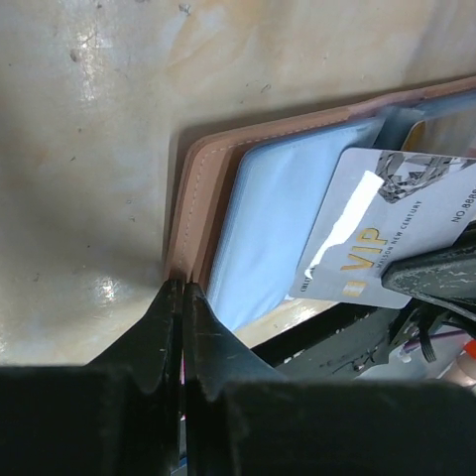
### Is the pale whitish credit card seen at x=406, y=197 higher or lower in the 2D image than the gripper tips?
higher

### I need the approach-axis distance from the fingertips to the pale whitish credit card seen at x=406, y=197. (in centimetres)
2.8

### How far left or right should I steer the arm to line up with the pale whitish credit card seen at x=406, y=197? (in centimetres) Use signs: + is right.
8.1

